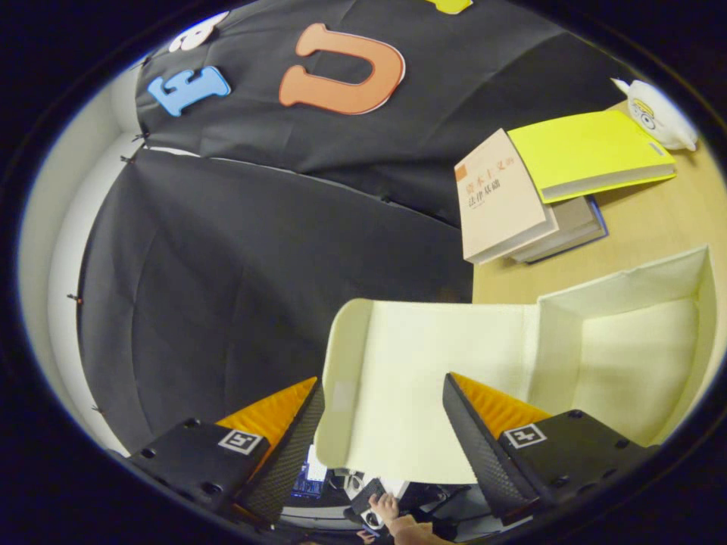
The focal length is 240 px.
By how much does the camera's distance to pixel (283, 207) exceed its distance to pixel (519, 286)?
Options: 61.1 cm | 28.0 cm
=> 28.0 cm
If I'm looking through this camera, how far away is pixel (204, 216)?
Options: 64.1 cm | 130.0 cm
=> 64.1 cm
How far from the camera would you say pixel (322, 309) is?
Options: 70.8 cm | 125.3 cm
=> 70.8 cm
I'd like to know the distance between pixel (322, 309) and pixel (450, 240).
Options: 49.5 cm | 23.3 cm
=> 49.5 cm
